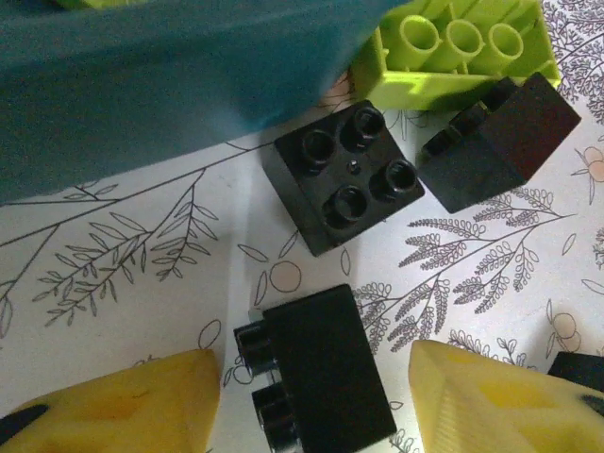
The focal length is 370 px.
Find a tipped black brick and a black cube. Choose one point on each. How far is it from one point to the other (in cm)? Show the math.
Tipped black brick: pixel (500, 142), depth ≈ 9.5 cm
Black cube: pixel (344, 180), depth ≈ 9.5 cm
Offset in the image plane ≈ 4.2 cm
Depth offset = 9.5 - 9.5 = 0.0 cm
Distance = sqrt(offset in the image plane^2 + depth offset^2) = sqrt(4.2^2 + 0.0^2) = 4.2 cm
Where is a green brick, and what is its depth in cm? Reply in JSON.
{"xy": [462, 48], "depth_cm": 11.7}
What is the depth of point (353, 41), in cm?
7.5
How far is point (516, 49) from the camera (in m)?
0.12
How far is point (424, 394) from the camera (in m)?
0.08
